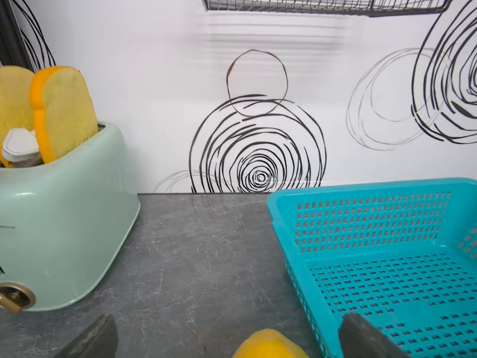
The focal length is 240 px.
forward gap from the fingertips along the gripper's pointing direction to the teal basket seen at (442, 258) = 22.5 cm
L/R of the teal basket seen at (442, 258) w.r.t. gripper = Right
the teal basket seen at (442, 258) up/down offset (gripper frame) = Down 17.2 cm
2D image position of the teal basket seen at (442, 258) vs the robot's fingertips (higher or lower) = Higher
